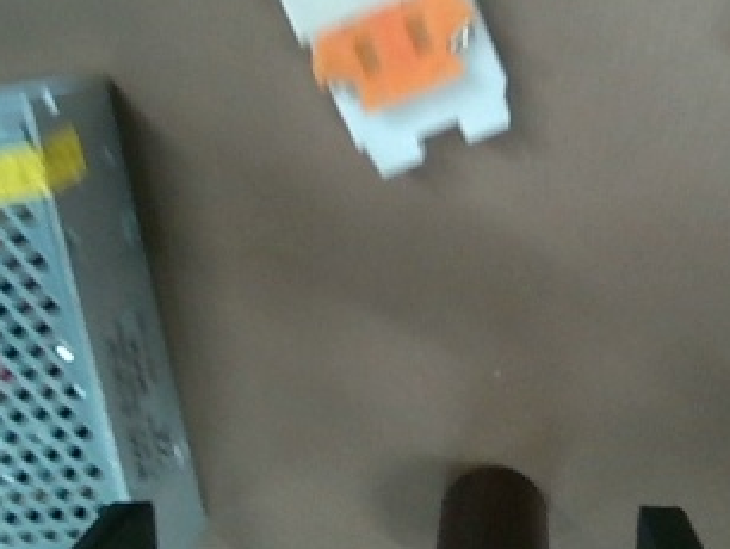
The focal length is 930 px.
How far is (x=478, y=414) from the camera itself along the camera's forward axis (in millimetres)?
246

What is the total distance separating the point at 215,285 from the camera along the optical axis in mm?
245

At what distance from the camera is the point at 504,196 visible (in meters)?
0.225

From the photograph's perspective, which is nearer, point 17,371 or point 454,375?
point 17,371

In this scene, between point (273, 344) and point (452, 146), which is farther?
point (273, 344)

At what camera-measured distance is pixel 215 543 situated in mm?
271

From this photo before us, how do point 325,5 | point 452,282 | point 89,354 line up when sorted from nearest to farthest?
point 325,5, point 89,354, point 452,282

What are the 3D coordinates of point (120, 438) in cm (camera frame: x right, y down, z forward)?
(-5.6, 3.8, 22.3)

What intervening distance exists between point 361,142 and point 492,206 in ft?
0.130

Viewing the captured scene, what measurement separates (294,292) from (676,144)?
102 millimetres

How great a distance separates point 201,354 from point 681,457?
130 mm

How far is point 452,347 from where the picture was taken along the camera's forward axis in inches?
9.46

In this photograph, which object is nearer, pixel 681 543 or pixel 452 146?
pixel 681 543

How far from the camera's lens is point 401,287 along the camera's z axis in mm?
237

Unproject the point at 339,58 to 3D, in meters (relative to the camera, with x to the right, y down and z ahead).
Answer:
(-0.005, -0.045, 0.191)

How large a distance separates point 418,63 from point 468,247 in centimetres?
5.8

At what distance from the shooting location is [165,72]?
0.749 feet

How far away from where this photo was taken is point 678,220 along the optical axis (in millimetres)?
220

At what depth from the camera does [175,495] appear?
250 millimetres

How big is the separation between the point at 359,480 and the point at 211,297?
6.4 cm

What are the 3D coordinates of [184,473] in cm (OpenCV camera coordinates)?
(-4.7, 5.3, 25.6)

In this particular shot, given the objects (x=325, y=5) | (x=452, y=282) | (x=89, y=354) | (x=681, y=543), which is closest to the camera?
(x=681, y=543)

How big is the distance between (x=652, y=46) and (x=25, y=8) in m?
0.151
